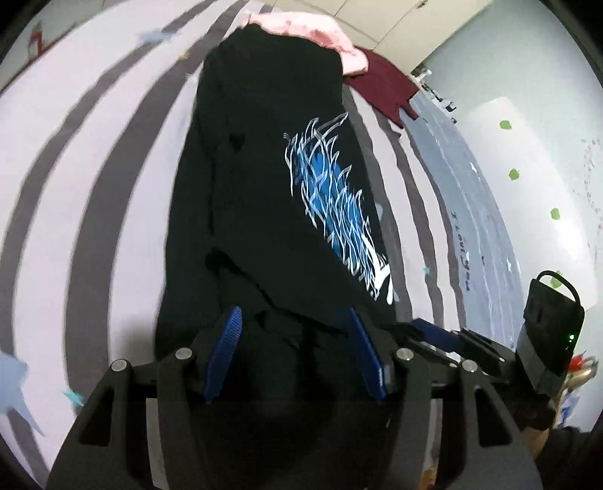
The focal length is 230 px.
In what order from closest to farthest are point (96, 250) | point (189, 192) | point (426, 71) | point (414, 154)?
point (96, 250) < point (189, 192) < point (414, 154) < point (426, 71)

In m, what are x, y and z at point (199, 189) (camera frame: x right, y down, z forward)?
(-0.079, -0.048, 0.178)

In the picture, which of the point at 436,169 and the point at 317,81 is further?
the point at 436,169

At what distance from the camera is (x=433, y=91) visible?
1347 millimetres

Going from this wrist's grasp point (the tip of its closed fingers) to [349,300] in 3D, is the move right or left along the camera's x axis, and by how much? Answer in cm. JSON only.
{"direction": "right", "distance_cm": 4.9}

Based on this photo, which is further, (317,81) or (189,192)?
(317,81)

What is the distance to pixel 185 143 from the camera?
18.6 cm

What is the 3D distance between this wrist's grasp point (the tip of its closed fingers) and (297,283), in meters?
0.05

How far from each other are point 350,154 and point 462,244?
33.9 cm

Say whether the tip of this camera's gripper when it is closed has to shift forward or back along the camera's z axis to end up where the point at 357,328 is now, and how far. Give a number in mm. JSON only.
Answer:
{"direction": "back", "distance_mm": 32}

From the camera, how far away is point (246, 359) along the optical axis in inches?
5.77

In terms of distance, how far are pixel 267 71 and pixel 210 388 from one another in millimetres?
367

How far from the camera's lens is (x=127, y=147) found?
162mm

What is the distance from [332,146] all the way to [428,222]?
213 mm

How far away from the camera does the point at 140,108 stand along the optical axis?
178 millimetres

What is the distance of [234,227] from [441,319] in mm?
307

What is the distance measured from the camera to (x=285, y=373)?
15.3cm

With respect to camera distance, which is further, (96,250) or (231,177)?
(231,177)

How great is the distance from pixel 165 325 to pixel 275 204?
13.2 cm

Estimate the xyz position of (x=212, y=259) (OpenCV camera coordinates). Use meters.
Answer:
(-0.060, 0.009, 0.163)

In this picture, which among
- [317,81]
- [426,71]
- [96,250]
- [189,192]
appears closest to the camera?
[96,250]

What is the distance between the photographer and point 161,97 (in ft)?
0.64

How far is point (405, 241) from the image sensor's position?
0.29 metres

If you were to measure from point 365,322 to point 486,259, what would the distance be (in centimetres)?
63.8

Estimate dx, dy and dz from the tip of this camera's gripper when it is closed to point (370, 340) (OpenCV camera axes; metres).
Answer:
(0.031, 0.003, -0.046)

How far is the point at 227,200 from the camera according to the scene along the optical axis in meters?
0.18

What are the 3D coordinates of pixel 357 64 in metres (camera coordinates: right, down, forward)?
(0.151, -0.440, 0.417)
